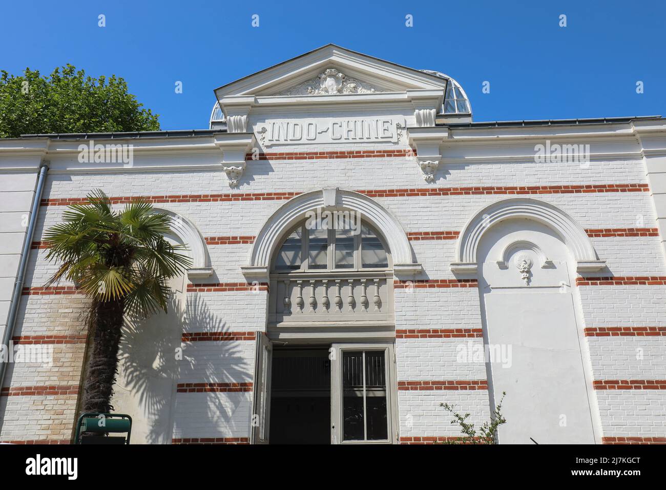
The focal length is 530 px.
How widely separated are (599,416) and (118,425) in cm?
761

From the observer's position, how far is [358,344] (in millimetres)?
9438

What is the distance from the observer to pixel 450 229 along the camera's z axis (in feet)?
32.3

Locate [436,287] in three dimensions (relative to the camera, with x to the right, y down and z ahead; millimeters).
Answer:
(1858, 761, 9477)

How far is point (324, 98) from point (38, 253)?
6447 mm

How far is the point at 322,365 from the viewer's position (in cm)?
1356

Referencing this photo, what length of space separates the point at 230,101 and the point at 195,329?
4.74 meters

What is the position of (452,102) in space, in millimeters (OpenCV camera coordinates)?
(3606, -4304, 15938)

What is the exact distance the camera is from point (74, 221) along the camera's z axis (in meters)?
8.68

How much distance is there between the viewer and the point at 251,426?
877 centimetres

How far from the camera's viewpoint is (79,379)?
30.4 feet

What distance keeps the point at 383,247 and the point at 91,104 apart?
15.2 m

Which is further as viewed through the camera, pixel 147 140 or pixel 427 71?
pixel 427 71

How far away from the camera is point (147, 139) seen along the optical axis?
10711 mm

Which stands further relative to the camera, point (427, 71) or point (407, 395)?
point (427, 71)

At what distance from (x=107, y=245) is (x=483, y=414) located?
22.1 feet

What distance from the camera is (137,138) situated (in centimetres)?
1077

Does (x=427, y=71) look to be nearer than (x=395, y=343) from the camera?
No

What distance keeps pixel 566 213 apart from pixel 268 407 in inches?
256

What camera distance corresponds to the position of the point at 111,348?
335 inches

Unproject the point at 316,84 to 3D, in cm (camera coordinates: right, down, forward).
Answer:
(-34, -341, 1121)

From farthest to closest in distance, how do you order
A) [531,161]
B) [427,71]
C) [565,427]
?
[427,71]
[531,161]
[565,427]

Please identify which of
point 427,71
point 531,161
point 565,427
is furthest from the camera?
point 427,71
